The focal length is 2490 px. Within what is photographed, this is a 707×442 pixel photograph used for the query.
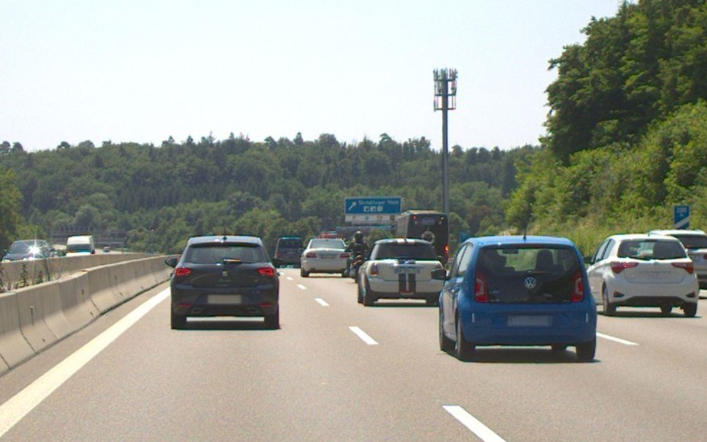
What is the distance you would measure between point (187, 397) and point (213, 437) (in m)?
4.34

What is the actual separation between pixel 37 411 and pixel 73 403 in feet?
3.70

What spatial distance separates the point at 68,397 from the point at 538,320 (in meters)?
7.17

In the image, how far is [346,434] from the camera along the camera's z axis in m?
18.3

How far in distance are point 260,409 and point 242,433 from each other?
7.28 ft

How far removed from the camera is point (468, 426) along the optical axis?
1905 cm

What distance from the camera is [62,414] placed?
65.8 feet

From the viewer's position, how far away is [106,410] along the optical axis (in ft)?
66.3

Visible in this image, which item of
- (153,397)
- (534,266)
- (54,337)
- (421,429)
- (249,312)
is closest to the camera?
(421,429)

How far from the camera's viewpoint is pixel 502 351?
91.4 feet

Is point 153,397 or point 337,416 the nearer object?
point 337,416

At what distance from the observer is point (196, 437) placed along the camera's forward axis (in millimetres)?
17811

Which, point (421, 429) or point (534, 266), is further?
point (534, 266)

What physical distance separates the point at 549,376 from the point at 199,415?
6.50 m

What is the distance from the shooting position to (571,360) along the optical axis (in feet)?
93.3

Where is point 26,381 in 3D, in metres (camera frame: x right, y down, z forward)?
(-3.25, 1.58, 24.66)

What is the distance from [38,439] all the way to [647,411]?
218 inches

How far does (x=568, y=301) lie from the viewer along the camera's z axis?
90.6ft

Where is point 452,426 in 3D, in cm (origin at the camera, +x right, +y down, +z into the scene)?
(75, 156, 1908)

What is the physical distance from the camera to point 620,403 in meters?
21.6

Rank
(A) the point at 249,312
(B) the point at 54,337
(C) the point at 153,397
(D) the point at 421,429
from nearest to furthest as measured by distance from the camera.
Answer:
(D) the point at 421,429 → (C) the point at 153,397 → (B) the point at 54,337 → (A) the point at 249,312

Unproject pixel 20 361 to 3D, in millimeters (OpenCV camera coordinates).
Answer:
(-3472, 1455, 25913)
